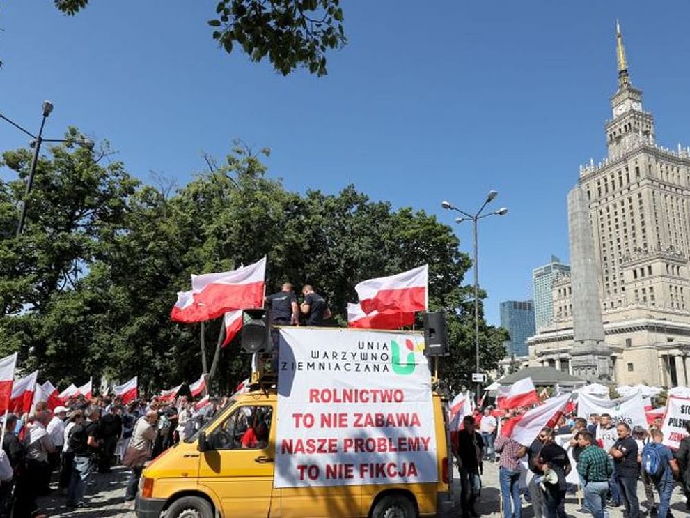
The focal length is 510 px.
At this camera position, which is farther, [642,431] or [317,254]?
[317,254]

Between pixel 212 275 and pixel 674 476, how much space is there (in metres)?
9.74

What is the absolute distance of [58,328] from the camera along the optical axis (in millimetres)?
22240

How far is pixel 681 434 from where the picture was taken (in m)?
11.3

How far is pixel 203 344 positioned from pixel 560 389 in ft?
61.3

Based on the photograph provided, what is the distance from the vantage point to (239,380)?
112 ft

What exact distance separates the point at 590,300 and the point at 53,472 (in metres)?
31.8

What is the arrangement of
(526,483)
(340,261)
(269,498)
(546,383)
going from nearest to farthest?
(269,498) → (526,483) → (546,383) → (340,261)

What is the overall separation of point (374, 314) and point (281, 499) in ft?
14.3

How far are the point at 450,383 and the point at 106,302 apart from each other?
2347 cm

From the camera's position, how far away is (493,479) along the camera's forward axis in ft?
47.9

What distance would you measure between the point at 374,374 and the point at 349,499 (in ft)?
6.38

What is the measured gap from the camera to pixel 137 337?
29.1m

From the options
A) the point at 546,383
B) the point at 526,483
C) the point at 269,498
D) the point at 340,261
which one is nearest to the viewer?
the point at 269,498

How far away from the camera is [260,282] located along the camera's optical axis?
407 inches

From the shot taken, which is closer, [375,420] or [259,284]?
[375,420]

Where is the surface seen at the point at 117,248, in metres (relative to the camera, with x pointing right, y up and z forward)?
(-11.74, 0.54, 26.31)

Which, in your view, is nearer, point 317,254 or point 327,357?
point 327,357

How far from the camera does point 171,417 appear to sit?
17.1 m

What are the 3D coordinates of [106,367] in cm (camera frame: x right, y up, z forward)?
(-1367, -620, 2930)

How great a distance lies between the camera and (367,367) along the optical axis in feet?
27.6

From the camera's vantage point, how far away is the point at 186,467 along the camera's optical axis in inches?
297

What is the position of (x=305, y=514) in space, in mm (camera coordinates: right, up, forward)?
(-600, -3881, 7716)
